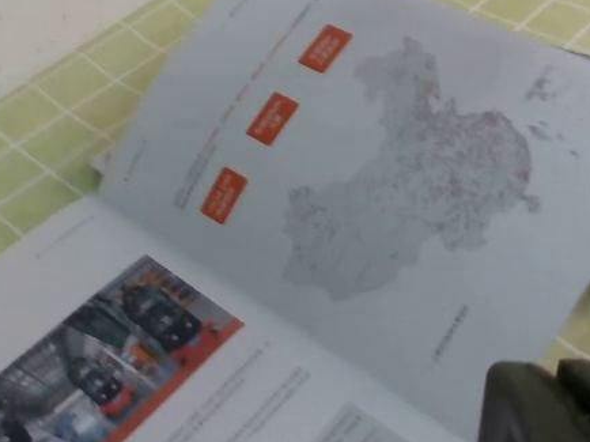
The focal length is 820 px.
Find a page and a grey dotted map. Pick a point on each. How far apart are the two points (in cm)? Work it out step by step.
Page: at (416, 177), depth ≈ 45.1 cm
Grey dotted map: at (449, 170), depth ≈ 44.4 cm
Offset in the image plane ≈ 1.6 cm
Depth offset = 45.1 - 44.4 = 0.7 cm
Distance = √(offset in the image plane² + depth offset²) = √(1.6² + 0.7²) = 1.7 cm
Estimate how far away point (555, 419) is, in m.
0.092
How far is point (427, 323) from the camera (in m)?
0.429
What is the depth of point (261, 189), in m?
0.489
